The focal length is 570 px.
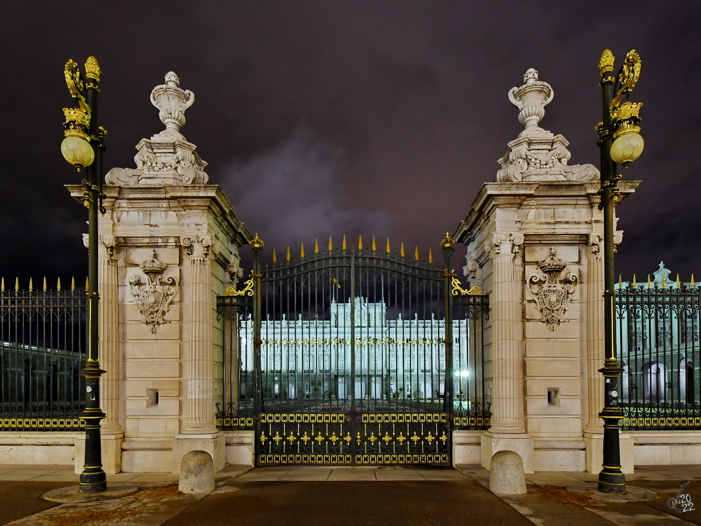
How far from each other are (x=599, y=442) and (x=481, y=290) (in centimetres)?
458

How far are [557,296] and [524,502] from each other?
4902mm

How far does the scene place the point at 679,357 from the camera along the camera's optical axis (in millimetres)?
13203

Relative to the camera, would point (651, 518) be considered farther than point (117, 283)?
No

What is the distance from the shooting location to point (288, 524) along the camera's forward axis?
27.2 feet

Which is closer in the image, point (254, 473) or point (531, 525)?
point (531, 525)

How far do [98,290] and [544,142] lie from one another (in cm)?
1040

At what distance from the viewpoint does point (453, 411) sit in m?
13.3

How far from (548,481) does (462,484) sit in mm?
1777

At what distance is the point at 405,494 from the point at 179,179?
326 inches

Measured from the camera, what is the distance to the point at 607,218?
1023 cm

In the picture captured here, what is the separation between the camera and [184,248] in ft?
42.2

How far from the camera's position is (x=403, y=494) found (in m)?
10.2

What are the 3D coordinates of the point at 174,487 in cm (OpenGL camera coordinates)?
(-330, -421, -1070)

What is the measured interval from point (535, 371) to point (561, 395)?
2.44ft

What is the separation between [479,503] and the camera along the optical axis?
9.42 m

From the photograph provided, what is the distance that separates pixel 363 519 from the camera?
28.1ft

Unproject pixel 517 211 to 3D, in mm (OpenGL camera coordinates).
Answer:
(3749, 1145, -12750)

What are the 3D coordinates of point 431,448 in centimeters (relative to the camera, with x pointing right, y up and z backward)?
(187, -426, -1307)

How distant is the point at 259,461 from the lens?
42.8 ft

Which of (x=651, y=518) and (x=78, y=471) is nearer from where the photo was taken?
(x=651, y=518)
